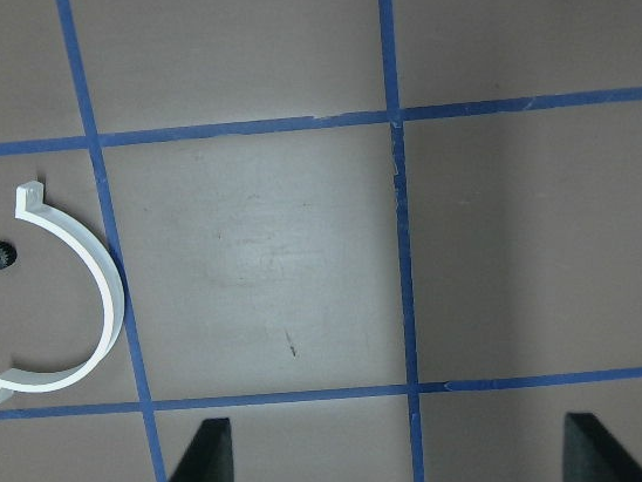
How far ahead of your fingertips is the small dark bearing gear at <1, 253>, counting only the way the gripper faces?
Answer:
28.8 cm.
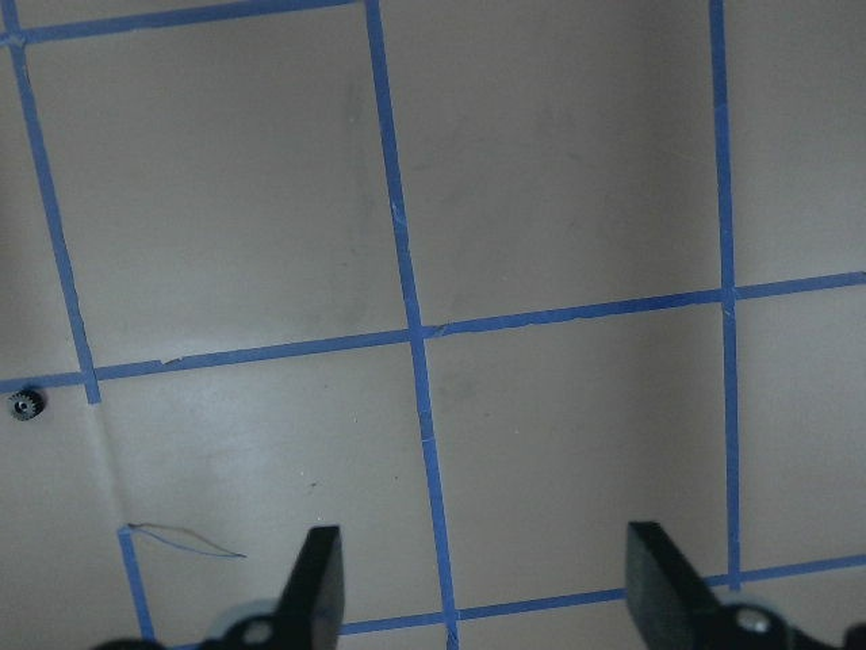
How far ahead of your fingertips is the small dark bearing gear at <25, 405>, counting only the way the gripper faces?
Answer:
30.4 cm.
